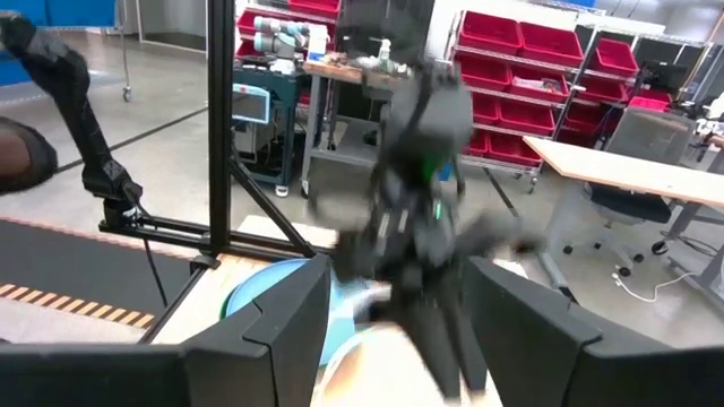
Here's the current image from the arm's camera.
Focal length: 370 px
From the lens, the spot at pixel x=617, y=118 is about 403.8 centimeters away.
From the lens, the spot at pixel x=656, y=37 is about 414.9 centimeters away.
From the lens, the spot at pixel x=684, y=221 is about 297.6 centimeters away.
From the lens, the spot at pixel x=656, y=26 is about 416.6 centimeters away.
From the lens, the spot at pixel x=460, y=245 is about 24.0 centimeters away.
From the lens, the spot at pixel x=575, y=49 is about 338.2 centimeters away.
